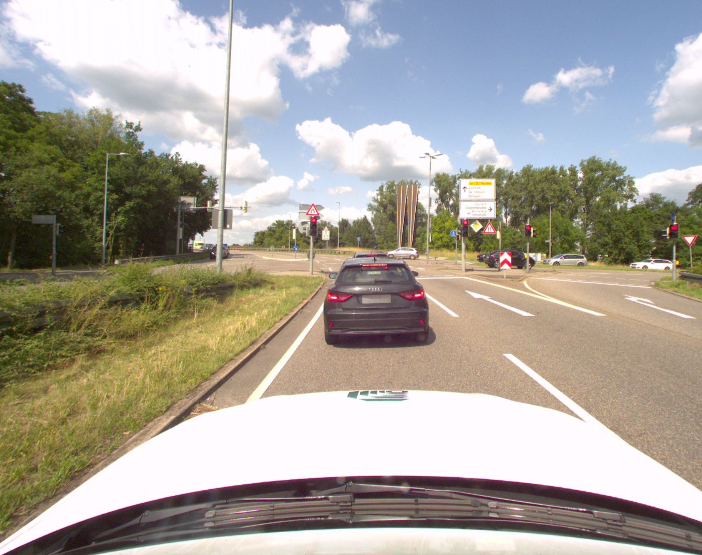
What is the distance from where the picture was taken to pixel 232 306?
8.84m

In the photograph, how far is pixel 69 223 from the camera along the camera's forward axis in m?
27.8

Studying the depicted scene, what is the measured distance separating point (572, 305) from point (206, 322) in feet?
29.2

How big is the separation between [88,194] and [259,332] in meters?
37.5

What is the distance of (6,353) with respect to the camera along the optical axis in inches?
162

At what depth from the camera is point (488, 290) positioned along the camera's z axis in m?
13.0

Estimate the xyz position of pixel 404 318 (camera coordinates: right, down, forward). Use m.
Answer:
(0.86, 0.63, 5.92)

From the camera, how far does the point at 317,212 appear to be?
22300 mm

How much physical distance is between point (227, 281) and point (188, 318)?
385 centimetres

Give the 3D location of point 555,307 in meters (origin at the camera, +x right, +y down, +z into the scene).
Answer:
(5.31, 0.75, 9.42)

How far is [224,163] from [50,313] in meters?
7.11

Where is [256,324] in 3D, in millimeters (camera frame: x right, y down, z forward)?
(-1750, 849, 7201)

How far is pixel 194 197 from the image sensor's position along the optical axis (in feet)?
145

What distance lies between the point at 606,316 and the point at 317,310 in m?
6.79

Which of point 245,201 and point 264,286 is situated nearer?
point 264,286

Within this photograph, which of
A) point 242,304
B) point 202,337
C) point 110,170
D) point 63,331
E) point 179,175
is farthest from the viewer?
point 179,175

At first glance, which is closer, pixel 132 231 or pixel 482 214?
pixel 482 214

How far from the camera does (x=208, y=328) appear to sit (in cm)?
669

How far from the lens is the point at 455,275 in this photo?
2028 cm

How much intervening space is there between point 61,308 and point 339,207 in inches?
2212

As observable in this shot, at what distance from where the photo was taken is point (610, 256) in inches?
2915

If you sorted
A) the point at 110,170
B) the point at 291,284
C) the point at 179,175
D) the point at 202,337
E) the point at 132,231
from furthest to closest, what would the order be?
the point at 179,175 > the point at 132,231 > the point at 110,170 > the point at 291,284 > the point at 202,337

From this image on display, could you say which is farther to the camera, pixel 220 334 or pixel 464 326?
pixel 464 326
